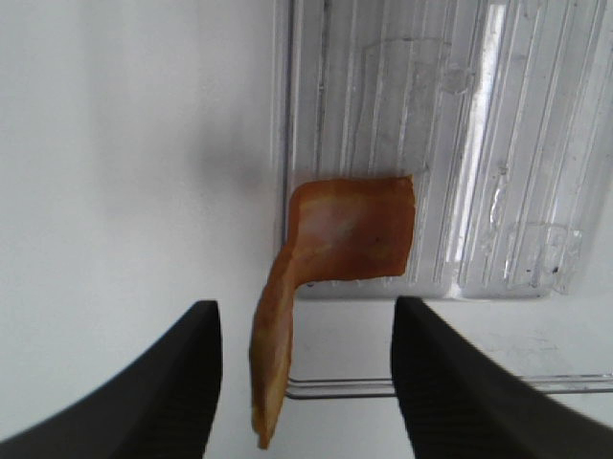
(1) which way to nudge the arm for the bacon near (350,230), left or right
Solution: right
(2) The bacon near (350,230) is how far from the camera, in centimetres? Digits only.
Solution: 18.7
